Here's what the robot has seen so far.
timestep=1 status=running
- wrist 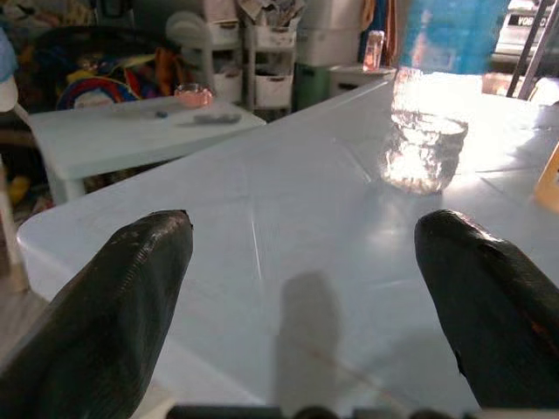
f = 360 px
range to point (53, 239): 20.9 cm
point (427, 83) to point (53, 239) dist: 27.7 cm
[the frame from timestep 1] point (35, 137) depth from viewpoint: 110.0 cm
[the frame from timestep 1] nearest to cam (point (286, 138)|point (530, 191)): point (530, 191)
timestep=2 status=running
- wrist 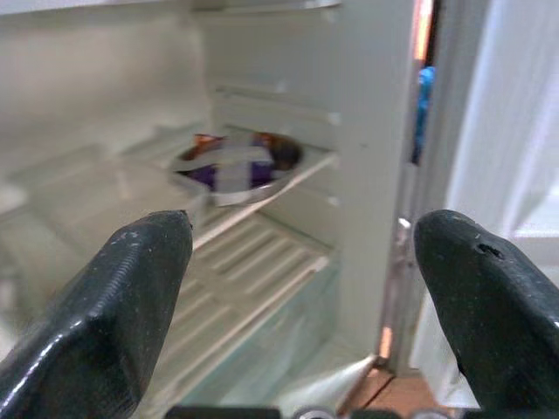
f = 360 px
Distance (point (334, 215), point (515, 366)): 49.1 cm
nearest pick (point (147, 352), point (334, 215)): point (147, 352)
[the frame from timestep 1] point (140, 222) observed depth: 8.4 cm
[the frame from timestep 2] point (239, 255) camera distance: 56.7 cm
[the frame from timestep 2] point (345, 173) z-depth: 49.8 cm
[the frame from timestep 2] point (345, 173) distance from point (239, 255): 21.0 cm
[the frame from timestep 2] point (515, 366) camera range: 6.5 cm
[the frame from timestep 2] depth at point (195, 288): 51.6 cm
